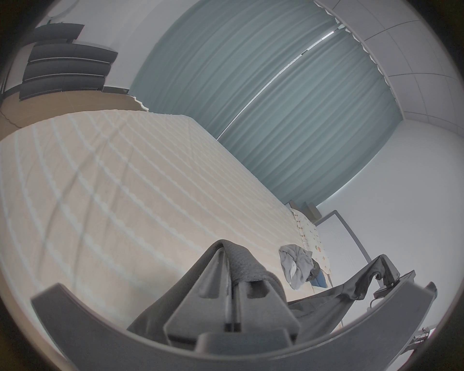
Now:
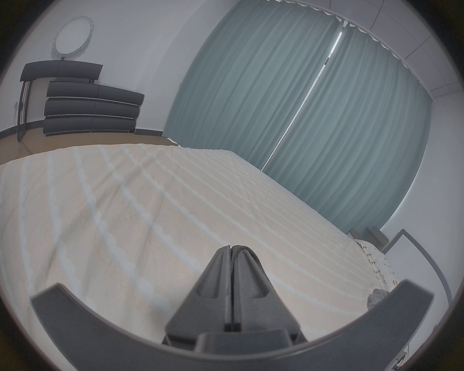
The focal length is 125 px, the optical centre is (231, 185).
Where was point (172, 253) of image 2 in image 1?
[138, 175]
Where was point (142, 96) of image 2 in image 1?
[115, 53]
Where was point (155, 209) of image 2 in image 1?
[129, 154]
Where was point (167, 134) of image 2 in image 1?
[132, 93]
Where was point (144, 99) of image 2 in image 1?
[117, 57]
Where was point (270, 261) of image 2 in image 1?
[195, 191]
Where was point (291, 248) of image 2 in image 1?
[214, 190]
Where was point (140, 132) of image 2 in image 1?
[108, 90]
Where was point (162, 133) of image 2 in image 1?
[128, 91]
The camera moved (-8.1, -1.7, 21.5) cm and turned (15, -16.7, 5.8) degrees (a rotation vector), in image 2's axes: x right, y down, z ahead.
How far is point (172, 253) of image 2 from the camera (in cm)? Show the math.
Match in image 1: (138, 175)
Lens distortion: too large to triangulate
Depth by eye ≈ 16.8 cm
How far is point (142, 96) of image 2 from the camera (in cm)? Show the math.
Match in image 1: (115, 53)
Lens distortion: too large to triangulate
Depth by eye ≈ 115.3 cm
